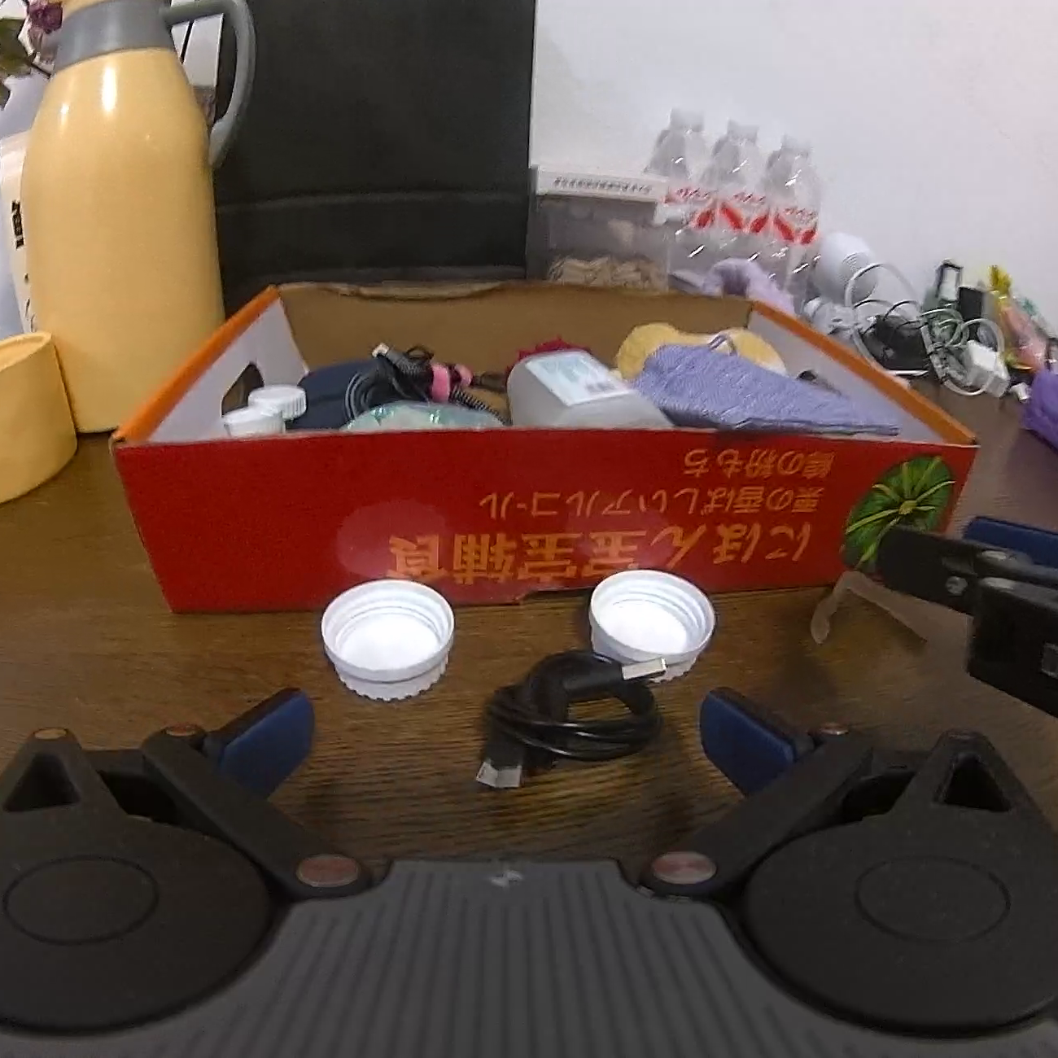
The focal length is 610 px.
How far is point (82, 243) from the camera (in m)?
0.26
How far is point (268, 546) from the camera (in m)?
0.18
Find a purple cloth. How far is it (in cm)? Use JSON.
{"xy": [695, 383], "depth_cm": 26.3}
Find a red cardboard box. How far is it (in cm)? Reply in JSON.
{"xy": [487, 516], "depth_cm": 18.6}
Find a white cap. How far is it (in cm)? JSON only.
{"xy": [644, 615], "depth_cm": 19.3}
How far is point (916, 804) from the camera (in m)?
0.06
